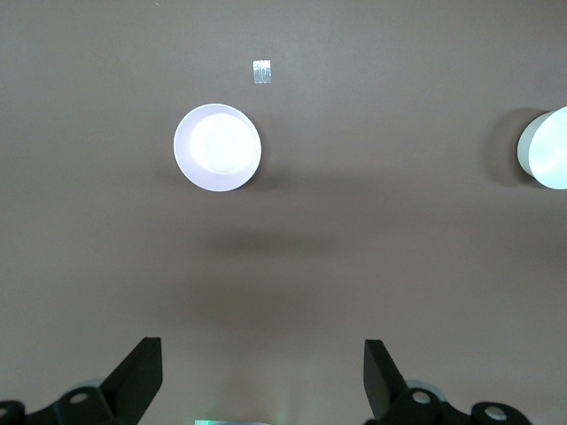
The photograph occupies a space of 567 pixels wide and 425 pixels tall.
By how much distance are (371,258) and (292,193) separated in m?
0.17

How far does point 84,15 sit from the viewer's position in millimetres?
460

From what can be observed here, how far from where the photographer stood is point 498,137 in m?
0.51

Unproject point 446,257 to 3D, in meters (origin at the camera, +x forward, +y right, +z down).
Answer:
(0.576, 0.269, 0.069)

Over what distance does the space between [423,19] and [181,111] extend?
1.183 ft

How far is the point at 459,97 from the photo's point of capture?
1.623ft

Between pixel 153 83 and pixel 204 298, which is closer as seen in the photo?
pixel 153 83

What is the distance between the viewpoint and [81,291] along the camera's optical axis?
0.59 meters

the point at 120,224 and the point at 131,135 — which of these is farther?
the point at 120,224

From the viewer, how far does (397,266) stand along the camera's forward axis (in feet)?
1.90

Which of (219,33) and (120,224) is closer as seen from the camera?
(219,33)

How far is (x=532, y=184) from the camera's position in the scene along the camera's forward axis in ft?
1.77

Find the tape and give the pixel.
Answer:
[262,72]

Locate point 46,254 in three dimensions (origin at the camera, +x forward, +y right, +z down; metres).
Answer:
(0.569, -0.401, 0.064)

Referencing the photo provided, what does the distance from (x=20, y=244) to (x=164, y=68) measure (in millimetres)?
379

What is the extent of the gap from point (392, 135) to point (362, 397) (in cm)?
50.2

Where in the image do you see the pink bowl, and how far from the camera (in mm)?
(217, 148), 516 mm

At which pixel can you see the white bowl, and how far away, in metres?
(545, 149), 0.493 metres

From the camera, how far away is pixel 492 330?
618mm

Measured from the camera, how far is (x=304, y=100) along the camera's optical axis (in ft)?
1.63
